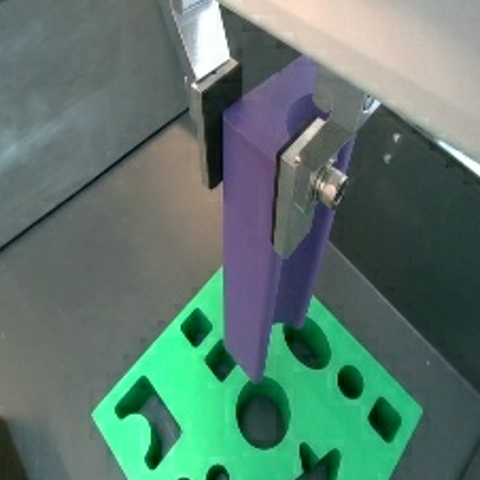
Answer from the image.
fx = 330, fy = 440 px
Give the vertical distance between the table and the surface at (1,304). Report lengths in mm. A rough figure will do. 0 millimeters
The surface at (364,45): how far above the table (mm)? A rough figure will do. 333 millimeters
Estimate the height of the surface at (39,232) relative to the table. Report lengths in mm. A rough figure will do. 0 millimeters
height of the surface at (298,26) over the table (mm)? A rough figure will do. 329 millimeters
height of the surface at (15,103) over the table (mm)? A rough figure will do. 91 millimeters
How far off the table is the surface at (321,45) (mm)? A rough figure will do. 328 millimeters
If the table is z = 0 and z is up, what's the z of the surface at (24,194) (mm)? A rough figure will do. 30 millimeters
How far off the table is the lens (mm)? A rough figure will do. 374 millimeters
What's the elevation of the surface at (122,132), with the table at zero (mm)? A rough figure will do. 20 millimeters
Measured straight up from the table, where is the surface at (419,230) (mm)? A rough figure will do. 89 millimeters
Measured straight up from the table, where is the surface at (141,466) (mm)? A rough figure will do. 49 millimeters
